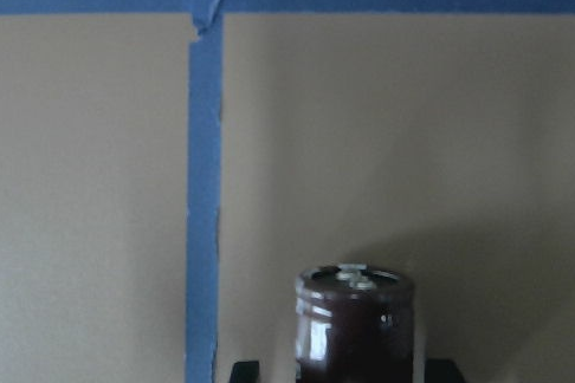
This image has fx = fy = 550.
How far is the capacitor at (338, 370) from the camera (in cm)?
13.3
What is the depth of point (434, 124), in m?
0.149
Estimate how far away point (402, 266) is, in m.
0.154
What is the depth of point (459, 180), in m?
0.149
